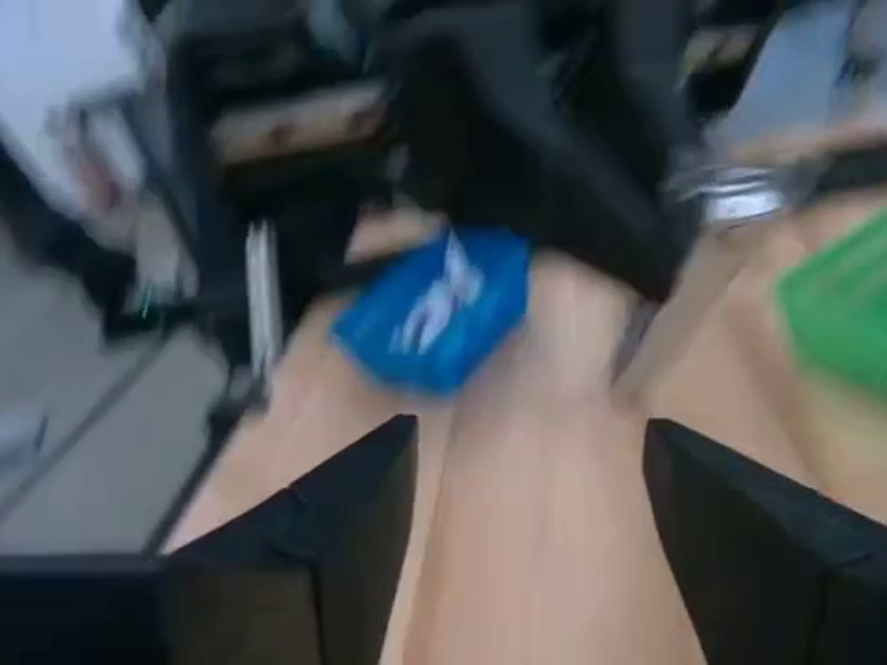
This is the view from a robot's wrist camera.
What's the lateral misalignment of the green tray near (858, 289) relative to the jaws? Answer in a sentence.
Answer: The lateral offset of the green tray near (858, 289) from the gripper fingertips is 23.5 cm to the right.
After a 39 cm push forward along its pointing axis, is the end effector still shy of the green tray near (858, 289)? Yes or no?
Answer: no
